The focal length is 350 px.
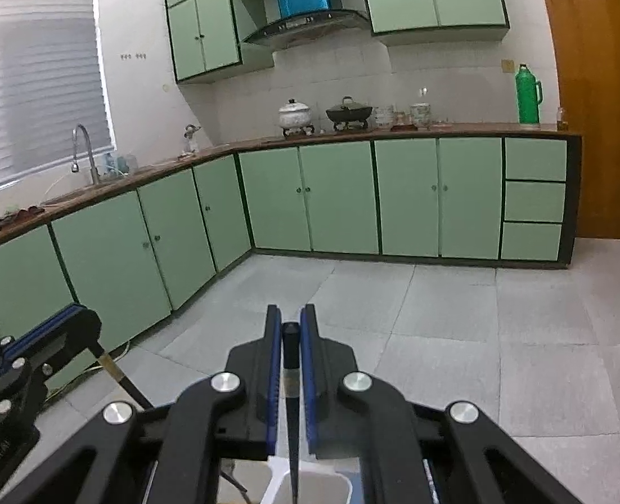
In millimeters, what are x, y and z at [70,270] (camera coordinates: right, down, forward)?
(-1020, 94, 1217)

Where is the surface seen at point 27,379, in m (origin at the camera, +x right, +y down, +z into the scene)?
(-0.109, 0.053, 0.094)

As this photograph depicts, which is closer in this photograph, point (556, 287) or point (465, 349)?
point (465, 349)

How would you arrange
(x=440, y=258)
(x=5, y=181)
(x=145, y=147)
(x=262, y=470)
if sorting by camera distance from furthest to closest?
(x=145, y=147), (x=440, y=258), (x=5, y=181), (x=262, y=470)

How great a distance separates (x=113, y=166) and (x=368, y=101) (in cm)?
176.2

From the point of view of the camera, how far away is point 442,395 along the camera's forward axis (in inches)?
42.69

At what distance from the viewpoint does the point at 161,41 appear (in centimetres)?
207.7

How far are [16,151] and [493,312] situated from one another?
8.479 feet

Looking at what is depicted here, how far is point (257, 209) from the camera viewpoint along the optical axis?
7.639ft

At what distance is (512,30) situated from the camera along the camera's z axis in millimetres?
1587

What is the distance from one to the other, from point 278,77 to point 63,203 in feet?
6.00

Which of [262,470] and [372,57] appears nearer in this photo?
[262,470]

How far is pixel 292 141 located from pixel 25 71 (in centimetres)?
172.4

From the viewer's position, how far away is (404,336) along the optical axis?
143.4 cm

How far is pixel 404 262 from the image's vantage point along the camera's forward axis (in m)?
2.06

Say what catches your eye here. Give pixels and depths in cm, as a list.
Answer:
- sink faucet (94,172): 164.6 cm

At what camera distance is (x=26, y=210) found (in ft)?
3.62

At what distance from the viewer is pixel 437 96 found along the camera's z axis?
201.1 centimetres
